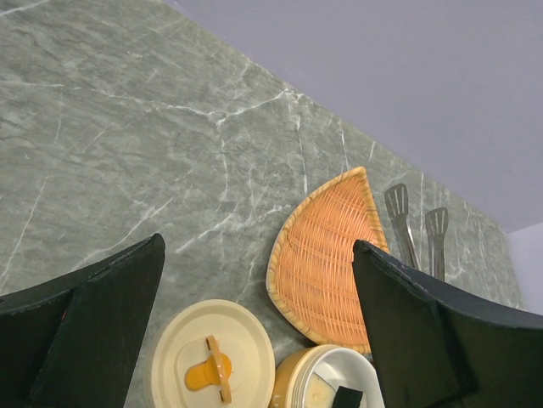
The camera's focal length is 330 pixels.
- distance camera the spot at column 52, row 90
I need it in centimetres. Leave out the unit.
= 31.3
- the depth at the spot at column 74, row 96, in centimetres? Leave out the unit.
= 32.3
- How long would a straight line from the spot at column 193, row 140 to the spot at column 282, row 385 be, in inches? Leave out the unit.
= 10.7
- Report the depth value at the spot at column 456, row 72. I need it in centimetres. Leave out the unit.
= 51.3
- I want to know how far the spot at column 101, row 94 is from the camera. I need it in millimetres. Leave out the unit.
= 341
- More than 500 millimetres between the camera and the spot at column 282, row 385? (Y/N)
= N
